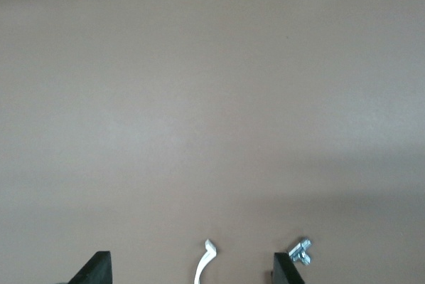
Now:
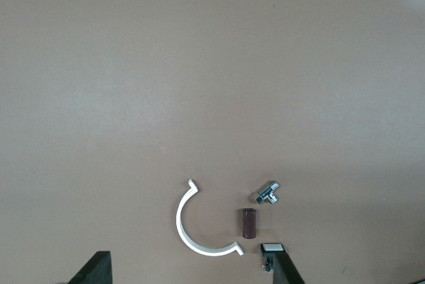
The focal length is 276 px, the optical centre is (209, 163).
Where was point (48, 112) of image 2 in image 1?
[50, 175]
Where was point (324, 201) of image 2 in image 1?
[369, 256]
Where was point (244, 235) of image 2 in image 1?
out of view
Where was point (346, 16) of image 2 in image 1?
[375, 39]
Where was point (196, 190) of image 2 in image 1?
[215, 253]
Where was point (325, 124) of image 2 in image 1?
[362, 166]
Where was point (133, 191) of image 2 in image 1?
[144, 256]
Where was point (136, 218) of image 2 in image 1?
out of view
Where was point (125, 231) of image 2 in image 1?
out of view
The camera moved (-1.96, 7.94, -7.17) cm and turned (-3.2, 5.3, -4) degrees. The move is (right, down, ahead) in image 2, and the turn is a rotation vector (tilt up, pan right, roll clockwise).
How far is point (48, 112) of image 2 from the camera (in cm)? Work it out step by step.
Same point in image 1: (50, 175)
Lens distortion: small
With the camera's turn undone = (50, 175) rotated by (3.2, -5.3, 4) degrees = (14, 147)
Parallax in y = 147 - 112 = 35 px
Pixels from centre = 147 - 163 = -16 px
Depth = (focal length · move down - pixels from centre · move ahead) / parallax = (276 · 7.94 - (-16) · (-7.17)) / 35 = (2191.44 - 114.72) / 35 = 2076.72 / 35 = 59.3 cm
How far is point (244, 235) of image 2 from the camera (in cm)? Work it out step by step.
Same point in image 1: out of view, so can't triangulate
Depth ≈ 60.0 cm
